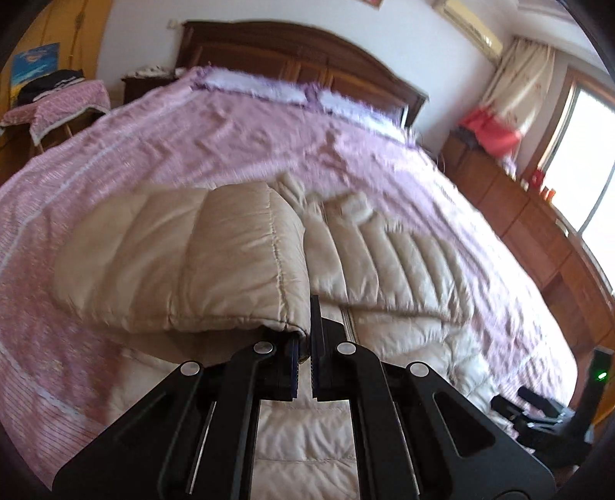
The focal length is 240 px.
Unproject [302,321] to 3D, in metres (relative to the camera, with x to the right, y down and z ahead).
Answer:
(-0.002, 0.028, 0.090)

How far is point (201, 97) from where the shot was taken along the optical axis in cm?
81.7

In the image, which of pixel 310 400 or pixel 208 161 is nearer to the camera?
pixel 310 400

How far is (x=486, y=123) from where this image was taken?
1443mm

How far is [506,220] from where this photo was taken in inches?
51.96

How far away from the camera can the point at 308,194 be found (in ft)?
1.25

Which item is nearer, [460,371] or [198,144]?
[460,371]

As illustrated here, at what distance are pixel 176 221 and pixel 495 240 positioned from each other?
1020mm

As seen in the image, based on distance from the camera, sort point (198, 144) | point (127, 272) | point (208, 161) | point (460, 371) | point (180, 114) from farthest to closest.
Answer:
point (180, 114), point (198, 144), point (208, 161), point (460, 371), point (127, 272)

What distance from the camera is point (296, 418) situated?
0.14m

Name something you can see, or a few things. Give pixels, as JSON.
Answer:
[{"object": "cloth-draped stand", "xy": [57, 107]}, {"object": "beige sleeve", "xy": [215, 262]}]

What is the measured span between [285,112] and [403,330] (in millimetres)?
976

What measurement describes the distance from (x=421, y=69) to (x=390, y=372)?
229.3 cm

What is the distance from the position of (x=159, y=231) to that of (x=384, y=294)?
0.23m

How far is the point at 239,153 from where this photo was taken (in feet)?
1.57

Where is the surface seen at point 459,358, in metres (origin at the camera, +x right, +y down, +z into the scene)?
(0.186, 0.135, 0.221)

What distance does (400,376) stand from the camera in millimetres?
65

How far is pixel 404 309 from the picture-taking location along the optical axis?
0.25 metres
